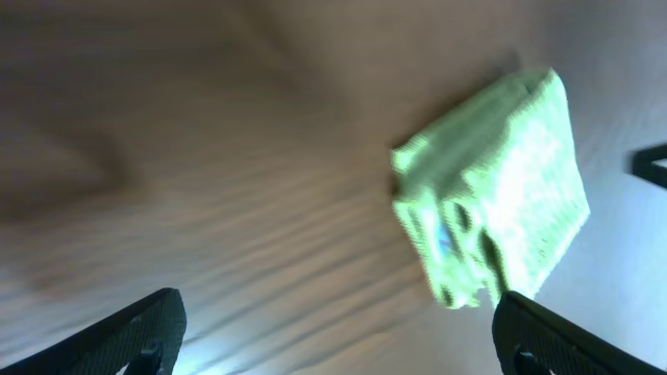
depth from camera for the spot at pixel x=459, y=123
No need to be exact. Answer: approximately 222 mm
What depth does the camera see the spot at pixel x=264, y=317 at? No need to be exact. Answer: approximately 164 mm
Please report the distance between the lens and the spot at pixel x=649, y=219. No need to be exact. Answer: approximately 485 mm
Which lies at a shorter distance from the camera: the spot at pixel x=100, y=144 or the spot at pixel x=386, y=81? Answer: the spot at pixel x=100, y=144
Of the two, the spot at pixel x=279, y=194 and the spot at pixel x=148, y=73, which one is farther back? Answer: the spot at pixel x=279, y=194
